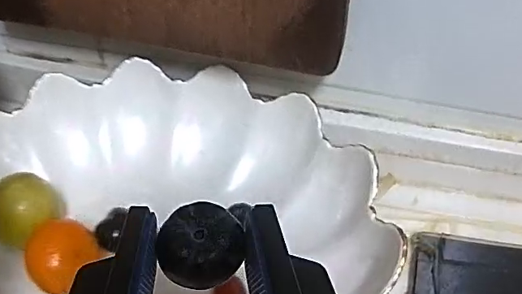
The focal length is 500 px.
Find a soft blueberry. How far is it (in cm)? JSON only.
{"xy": [201, 244], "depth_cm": 11.6}
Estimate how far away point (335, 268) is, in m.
0.255
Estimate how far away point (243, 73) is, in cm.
35.6
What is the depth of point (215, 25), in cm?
30.3
